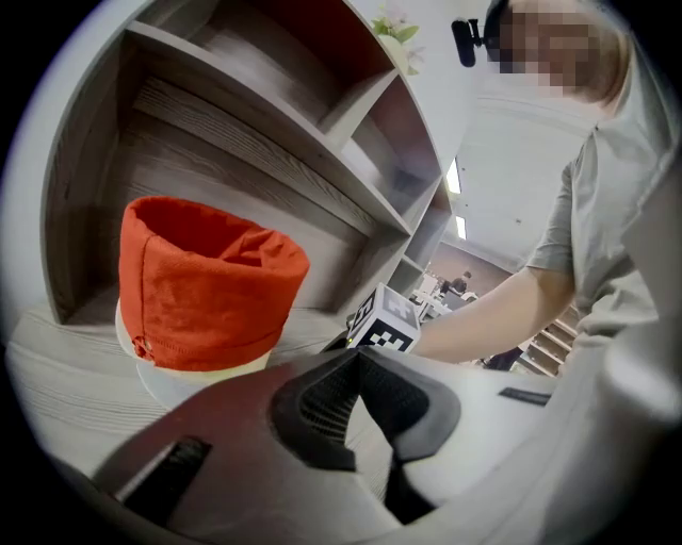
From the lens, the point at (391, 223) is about 394mm away.
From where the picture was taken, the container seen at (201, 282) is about 67mm away.
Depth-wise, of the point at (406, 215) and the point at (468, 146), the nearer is the point at (406, 215).
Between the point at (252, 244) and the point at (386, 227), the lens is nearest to the point at (252, 244).
